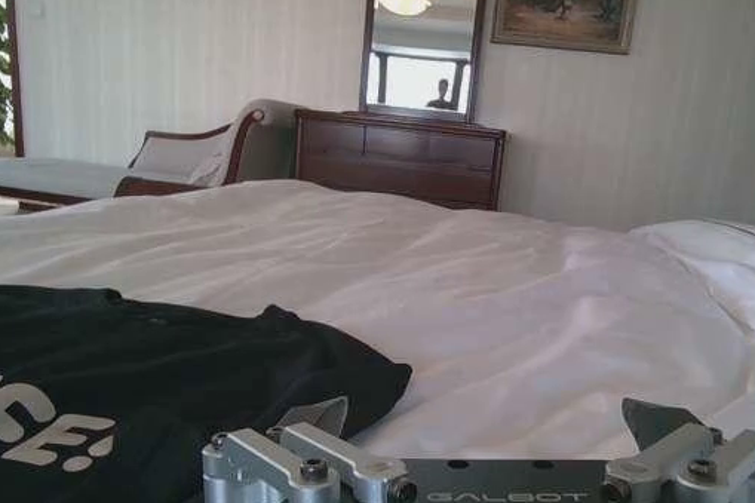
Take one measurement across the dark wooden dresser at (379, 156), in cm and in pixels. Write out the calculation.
True size ≈ 113.4 cm
Edges: (296, 148), (500, 169)
Size in the image = sqrt((500 - 296)^2 + (169 - 148)^2) = 205 px
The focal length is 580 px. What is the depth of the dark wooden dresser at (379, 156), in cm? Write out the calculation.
Distance from the camera = focal length * true size / size in the image = 580 * 113.4 / 205 = 320.8 cm
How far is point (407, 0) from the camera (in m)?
3.411
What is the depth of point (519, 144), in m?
3.553
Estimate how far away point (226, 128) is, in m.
3.671
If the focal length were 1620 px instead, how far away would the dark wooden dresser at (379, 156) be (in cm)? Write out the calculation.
Distance from the camera = focal length * true size / size in the image = 1620 * 113.4 / 205 = 896.1 cm
